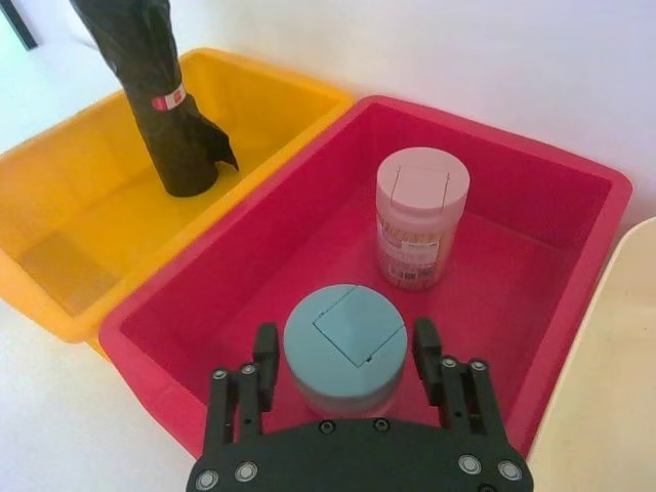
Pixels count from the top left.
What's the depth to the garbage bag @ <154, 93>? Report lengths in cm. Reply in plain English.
From the viewpoint of this photo, the garbage bag @ <154, 93> is 26.5 cm away.
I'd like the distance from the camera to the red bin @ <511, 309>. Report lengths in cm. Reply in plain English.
From the lens, the red bin @ <511, 309> is about 24.8 cm away.
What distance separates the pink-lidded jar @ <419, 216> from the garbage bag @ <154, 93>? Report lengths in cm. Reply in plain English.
The segment joining the pink-lidded jar @ <419, 216> and the garbage bag @ <154, 93> has a length of 19.2 cm.
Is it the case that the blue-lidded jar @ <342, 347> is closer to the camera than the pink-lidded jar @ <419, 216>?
Yes.
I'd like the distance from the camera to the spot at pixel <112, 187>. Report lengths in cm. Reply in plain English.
From the lens, the spot at pixel <112, 187> is about 34.8 cm away.
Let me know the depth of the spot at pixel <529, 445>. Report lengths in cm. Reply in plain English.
The camera is separated from the spot at pixel <529, 445> by 14.1 cm.
